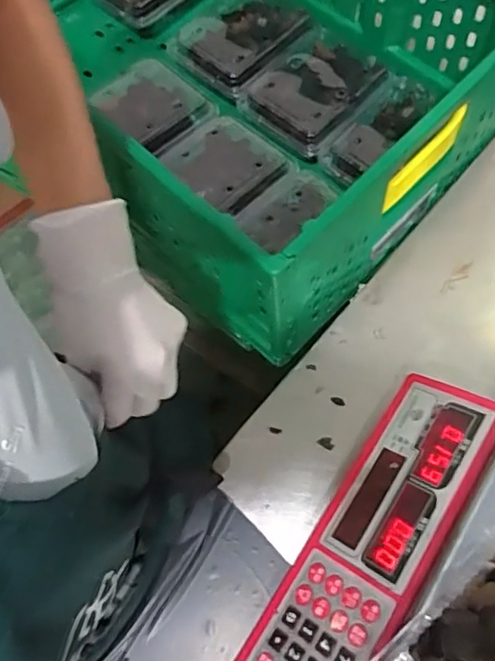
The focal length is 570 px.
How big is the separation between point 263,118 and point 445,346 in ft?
1.145

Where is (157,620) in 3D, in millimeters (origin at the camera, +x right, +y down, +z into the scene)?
(-69, 231, 472)

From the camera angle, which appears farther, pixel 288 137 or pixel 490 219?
pixel 288 137

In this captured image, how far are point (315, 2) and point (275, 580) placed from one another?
0.670 metres

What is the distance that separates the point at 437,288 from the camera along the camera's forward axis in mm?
560

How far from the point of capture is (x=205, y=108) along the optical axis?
677 millimetres

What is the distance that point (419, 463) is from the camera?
44.6 centimetres

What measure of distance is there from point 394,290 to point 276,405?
0.166m

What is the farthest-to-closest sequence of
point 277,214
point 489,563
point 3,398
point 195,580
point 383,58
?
point 383,58
point 277,214
point 195,580
point 489,563
point 3,398

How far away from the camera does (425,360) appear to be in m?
0.533

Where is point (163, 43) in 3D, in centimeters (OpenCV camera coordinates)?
(-10.8, -38.2, 76.8)

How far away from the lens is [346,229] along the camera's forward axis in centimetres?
45.4

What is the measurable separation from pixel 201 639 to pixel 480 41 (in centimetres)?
63.2

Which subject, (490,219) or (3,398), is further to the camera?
(490,219)

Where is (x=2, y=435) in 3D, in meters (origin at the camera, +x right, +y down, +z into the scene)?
(-0.094, 0.040, 0.234)

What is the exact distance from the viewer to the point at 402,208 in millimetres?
547

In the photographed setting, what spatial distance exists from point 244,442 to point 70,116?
0.299 meters

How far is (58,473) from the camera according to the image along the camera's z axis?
252mm

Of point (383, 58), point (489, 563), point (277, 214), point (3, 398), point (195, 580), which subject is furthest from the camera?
point (383, 58)

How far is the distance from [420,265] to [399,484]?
231mm

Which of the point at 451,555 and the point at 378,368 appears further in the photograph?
the point at 378,368

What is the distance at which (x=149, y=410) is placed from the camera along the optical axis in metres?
0.397

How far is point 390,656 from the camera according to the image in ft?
1.176
